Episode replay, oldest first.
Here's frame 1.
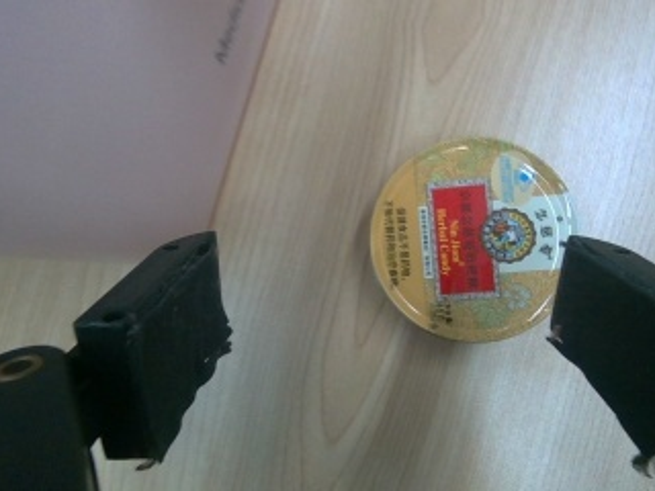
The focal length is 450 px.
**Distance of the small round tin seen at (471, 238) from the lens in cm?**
Close to 14.7 centimeters.

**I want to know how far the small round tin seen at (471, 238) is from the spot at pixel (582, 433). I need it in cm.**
About 8.3 centimeters.

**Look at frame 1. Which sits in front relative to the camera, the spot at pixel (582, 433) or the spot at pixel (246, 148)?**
The spot at pixel (582, 433), by the look of it.

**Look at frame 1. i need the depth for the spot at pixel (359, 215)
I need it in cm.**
I'd estimate 17.9 centimeters.

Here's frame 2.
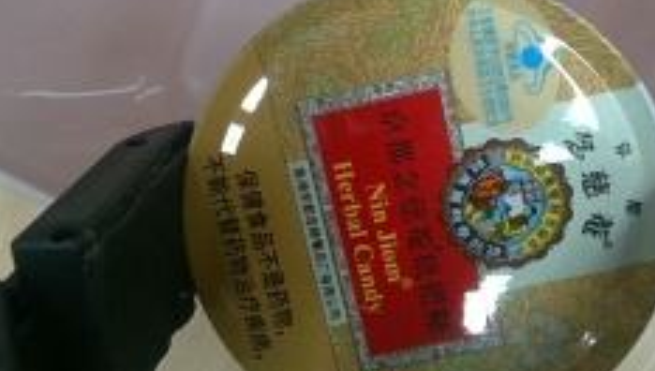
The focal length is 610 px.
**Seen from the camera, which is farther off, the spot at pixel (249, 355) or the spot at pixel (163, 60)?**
Looks like the spot at pixel (163, 60).

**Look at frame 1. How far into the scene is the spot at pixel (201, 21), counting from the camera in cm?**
About 14.1 centimeters from the camera.

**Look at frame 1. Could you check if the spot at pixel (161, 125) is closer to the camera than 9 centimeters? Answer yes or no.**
No

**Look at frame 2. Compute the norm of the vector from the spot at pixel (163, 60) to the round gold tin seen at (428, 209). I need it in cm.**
19.0 centimeters or so.

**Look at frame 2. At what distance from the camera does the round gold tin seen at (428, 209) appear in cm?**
It's 8.4 centimeters away.

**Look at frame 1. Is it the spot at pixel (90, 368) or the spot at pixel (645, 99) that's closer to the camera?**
Pretty sure it's the spot at pixel (90, 368).

